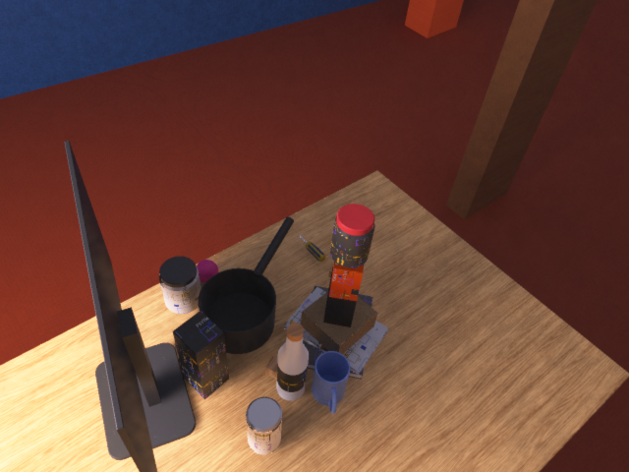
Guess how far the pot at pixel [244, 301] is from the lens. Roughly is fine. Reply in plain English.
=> The camera is separated from the pot at pixel [244, 301] by 126 centimeters.
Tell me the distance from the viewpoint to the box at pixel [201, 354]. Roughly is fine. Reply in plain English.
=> The box at pixel [201, 354] has a depth from the camera of 97 centimeters.
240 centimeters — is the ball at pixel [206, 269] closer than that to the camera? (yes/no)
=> yes
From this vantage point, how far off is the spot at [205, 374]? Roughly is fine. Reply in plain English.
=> Measured from the camera, the spot at [205, 374] is 103 centimeters away.
